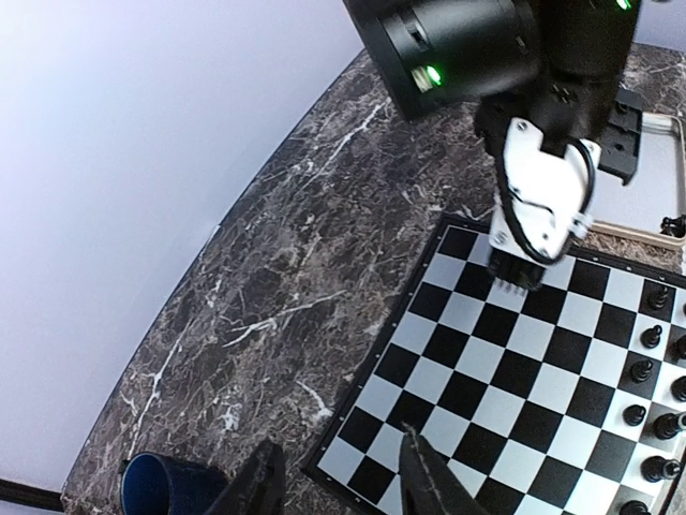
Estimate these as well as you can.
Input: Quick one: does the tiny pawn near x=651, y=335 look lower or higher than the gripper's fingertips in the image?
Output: Higher.
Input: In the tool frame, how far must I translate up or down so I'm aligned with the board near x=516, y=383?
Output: Down by 9.8 centimetres.
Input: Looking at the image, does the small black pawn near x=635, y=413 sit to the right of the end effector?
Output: Yes.
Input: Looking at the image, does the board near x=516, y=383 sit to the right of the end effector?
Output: Yes.
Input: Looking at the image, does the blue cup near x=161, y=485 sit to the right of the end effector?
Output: No.
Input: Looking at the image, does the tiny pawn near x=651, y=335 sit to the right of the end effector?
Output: Yes.
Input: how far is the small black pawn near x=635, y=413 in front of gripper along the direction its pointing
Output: Around 6.0 centimetres.
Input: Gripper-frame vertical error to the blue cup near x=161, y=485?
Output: Down by 27.0 centimetres.
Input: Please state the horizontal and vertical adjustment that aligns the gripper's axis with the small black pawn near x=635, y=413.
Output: Right by 20.7 centimetres, down by 8.5 centimetres.
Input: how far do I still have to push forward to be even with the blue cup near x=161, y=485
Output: Around 12.9 centimetres.
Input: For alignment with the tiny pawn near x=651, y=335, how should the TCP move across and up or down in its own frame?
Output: Right by 23.2 centimetres, down by 4.5 centimetres.
